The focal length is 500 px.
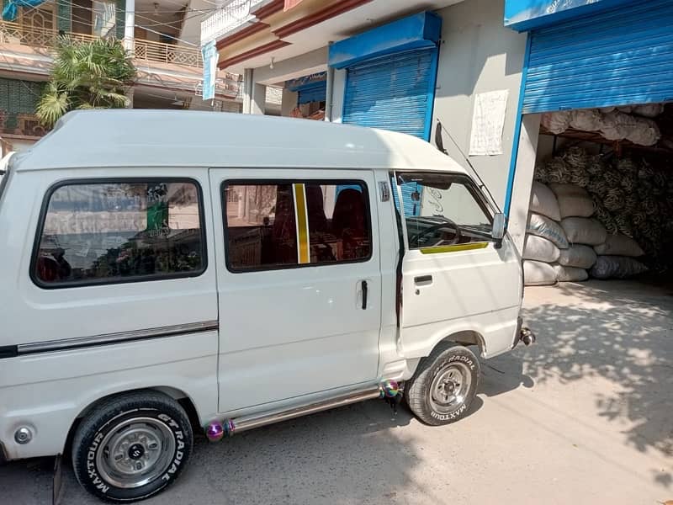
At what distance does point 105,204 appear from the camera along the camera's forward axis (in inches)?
102

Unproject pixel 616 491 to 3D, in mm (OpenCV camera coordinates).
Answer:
(1787, 1524, 3213)

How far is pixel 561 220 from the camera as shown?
27.0 ft

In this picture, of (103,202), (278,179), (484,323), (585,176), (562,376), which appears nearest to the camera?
(103,202)

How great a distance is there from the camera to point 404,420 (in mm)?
3908

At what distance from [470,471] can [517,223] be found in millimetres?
4423

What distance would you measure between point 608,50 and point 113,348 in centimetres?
585

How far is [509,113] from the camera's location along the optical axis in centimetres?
682

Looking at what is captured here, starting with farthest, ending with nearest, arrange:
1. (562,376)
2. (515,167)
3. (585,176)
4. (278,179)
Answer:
(585,176) → (515,167) → (562,376) → (278,179)

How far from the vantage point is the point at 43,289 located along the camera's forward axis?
2.42 metres

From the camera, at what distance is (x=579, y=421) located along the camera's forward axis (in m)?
4.12

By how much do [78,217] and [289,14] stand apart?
26.5 feet

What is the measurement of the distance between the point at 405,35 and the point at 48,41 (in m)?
19.2

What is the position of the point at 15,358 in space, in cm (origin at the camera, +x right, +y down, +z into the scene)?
(-150, 49, 235)

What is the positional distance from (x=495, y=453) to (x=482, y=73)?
549 cm

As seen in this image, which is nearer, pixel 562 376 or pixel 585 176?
pixel 562 376

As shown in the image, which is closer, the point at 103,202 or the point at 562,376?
the point at 103,202

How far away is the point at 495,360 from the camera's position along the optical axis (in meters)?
5.27

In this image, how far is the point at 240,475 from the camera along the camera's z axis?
3.12 meters

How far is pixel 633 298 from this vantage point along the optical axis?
784 cm

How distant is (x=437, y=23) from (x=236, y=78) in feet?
53.8

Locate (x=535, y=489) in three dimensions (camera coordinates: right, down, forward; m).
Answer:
(1.25, 1.49, 3.17)

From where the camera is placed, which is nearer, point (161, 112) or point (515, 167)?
point (161, 112)
